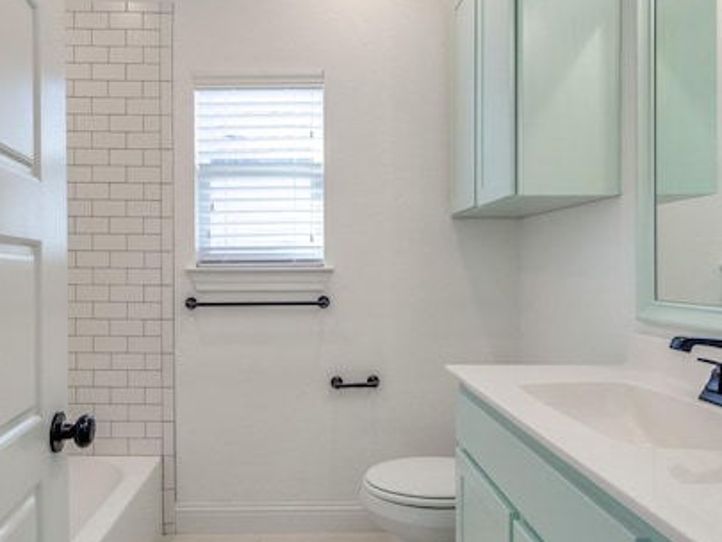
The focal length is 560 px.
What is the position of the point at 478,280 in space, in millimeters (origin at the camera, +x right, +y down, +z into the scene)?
(497, 44, 2534)

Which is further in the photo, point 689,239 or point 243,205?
point 243,205

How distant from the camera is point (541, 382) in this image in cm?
148

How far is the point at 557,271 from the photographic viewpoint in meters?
2.20

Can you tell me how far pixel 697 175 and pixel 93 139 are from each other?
2.16 m

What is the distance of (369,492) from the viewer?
77.4 inches

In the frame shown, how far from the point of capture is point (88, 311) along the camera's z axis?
2.34m

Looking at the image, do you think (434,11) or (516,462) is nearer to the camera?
(516,462)

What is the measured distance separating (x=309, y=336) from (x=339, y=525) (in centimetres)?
83

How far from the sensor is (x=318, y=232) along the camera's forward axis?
8.07 ft

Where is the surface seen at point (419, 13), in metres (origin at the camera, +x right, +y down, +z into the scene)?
(0.24, -1.11, 2.50)

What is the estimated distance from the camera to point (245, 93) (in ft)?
7.92

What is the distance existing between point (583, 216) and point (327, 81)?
119cm

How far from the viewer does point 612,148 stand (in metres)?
1.80

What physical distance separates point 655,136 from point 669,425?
0.78m

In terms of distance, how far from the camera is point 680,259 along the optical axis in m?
1.54

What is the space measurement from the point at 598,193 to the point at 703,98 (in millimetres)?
404

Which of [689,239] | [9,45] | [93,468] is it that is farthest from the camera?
[93,468]

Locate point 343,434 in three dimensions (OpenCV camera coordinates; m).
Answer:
(-0.09, 0.71, 2.47)

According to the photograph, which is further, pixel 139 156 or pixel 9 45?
pixel 139 156

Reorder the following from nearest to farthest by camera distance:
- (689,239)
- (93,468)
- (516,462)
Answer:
(516,462)
(689,239)
(93,468)

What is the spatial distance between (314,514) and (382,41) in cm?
207

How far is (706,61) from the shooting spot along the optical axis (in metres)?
1.45
